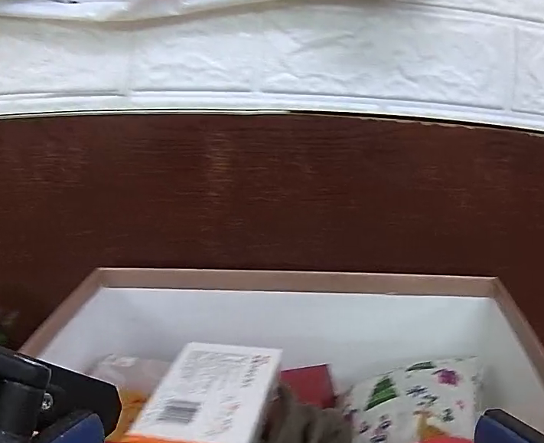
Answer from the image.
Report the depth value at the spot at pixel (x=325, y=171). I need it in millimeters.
Approx. 410 mm
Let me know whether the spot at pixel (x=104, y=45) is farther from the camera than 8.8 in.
Yes
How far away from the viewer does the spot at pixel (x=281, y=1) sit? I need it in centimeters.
Approx. 41.8 cm
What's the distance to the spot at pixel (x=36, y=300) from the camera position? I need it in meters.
Approx. 0.455 m
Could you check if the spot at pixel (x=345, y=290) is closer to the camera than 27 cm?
No
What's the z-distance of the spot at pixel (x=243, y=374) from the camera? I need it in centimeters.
Approx. 34.8 cm
